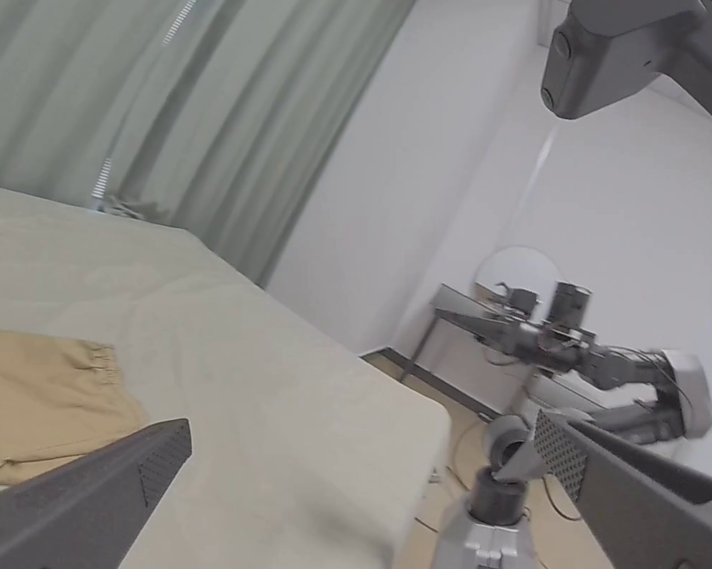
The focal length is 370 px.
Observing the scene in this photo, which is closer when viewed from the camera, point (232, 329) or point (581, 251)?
point (232, 329)

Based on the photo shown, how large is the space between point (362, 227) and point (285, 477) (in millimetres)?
1858

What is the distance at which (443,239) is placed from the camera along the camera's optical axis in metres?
2.776

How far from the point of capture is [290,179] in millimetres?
2200

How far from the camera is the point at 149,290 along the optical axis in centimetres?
95.2

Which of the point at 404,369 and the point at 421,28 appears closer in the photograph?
the point at 421,28

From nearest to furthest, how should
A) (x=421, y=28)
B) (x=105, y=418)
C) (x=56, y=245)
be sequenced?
(x=105, y=418) < (x=56, y=245) < (x=421, y=28)

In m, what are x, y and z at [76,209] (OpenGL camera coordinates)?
(-1.046, 0.255, -1.159)

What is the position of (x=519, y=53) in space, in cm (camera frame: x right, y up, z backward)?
(124.3, 170.0, -230.0)

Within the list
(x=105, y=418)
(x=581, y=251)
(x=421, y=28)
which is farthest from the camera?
(x=581, y=251)

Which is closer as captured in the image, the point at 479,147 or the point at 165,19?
the point at 165,19

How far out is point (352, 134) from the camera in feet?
7.602

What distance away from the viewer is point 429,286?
282.7 cm

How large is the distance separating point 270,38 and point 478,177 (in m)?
1.902

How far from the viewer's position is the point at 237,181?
1887 millimetres

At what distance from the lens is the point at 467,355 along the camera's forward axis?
2739mm

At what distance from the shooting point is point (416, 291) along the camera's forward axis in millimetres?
2838

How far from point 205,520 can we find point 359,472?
35.5cm

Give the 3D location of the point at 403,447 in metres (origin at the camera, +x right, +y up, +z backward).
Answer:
(0.118, -0.413, -0.902)

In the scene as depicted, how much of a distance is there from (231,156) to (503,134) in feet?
6.960

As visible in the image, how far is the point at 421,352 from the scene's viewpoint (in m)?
2.824

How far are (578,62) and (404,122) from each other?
2268mm

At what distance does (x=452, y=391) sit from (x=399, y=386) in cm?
165.0
